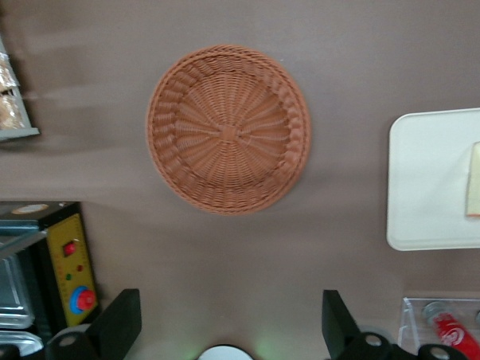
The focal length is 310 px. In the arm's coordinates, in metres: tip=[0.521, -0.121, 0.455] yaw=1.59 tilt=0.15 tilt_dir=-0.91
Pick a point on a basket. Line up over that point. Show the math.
Basket: pixel (229, 129)
Spot straight below the gripper: (276, 164)
Gap right in the picture ≈ -0.088 m
Gap up in the picture ≈ 0.066 m
Picture right, in the arm's axes = (cos(yaw), sin(yaw)) = (cos(1.59), sin(1.59)) = (-0.019, 1.000)
Picture up, in the arm's axes = (-sin(yaw), cos(yaw)) = (-1.000, -0.019)
Move = gap right × picture right + gap up × picture up = -0.088 × (-0.019, 1.000) + 0.066 × (-1.000, -0.019) = (-0.064, -0.089) m
Target = tip + move = (0.521, -0.121) + (-0.064, -0.089) = (0.457, -0.210) m
Length of the move = √((-0.064)² + (-0.089)²) = 0.110 m
Already lined up (within 0.02 m)? 0.110 ≥ 0.02, so no
